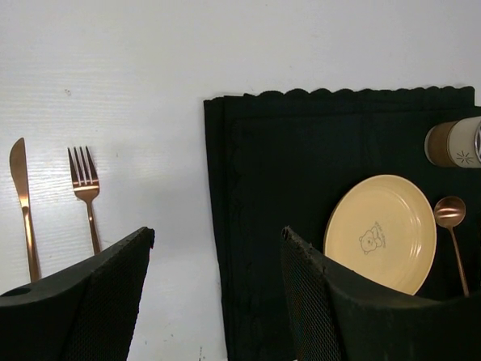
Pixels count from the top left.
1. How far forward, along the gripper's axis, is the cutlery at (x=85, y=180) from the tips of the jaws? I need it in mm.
~152 millimetres
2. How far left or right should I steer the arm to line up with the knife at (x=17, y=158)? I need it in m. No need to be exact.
0.21 metres to the left
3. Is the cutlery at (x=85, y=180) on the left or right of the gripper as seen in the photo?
Left
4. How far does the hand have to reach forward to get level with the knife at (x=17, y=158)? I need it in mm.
~156 millimetres
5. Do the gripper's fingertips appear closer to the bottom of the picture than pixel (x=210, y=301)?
No
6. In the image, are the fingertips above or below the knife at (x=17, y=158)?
Below
